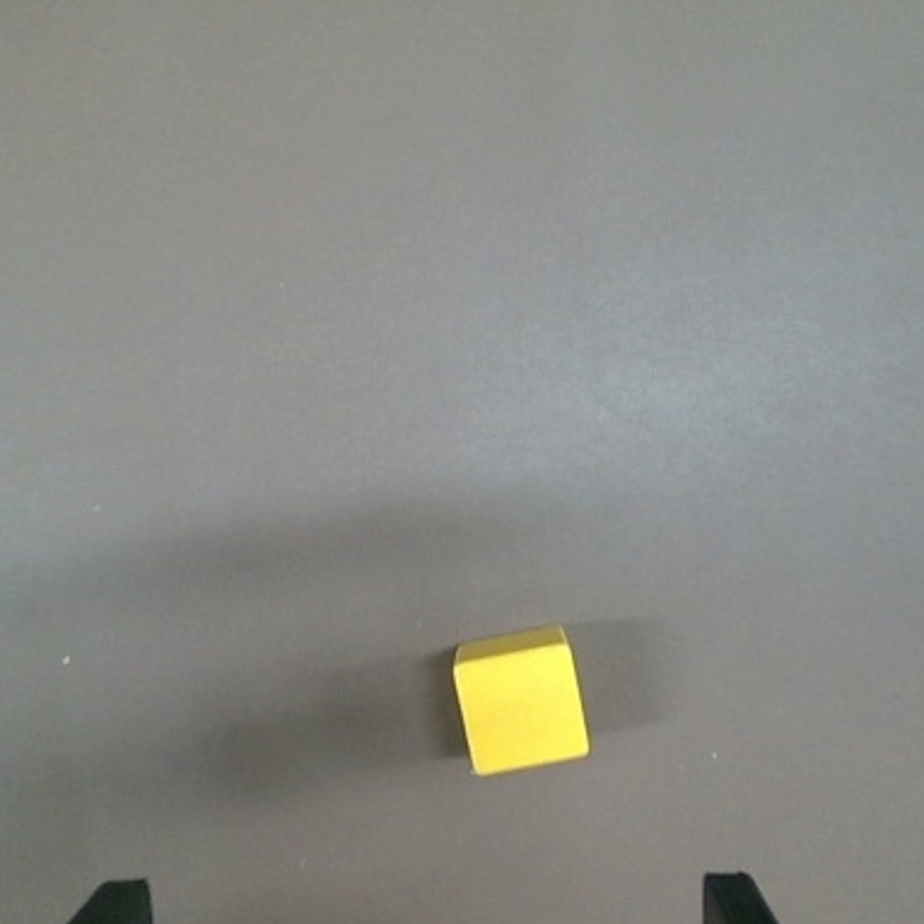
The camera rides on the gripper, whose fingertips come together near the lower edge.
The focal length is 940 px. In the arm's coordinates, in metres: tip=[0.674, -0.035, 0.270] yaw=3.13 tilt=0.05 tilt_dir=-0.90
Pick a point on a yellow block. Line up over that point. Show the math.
Yellow block: pixel (519, 696)
Where the gripper would land: (479, 645)
Gap right in the image ≈ 0.017 m
Gap up in the image ≈ -0.019 m
Image right, in the arm's axes = (cos(yaw), sin(yaw)) = (cos(3.13), sin(3.13)) = (-1.000, 0.012)
Image up, in the arm's axes = (-sin(yaw), cos(yaw)) = (-0.012, -1.000)
Move = gap right · image right + gap up · image up = 0.017 · (-1.000, 0.012) + (-0.019) · (-0.012, -1.000) = (-0.017, 0.019) m
Target = tip + move = (0.674, -0.035) + (-0.017, 0.019) = (0.657, -0.016) m
Length of the move = √((-0.017)² + 0.019²) = 0.025 m
Lined up before the move (within 0.02 m)? 0.025 ≥ 0.02, so no
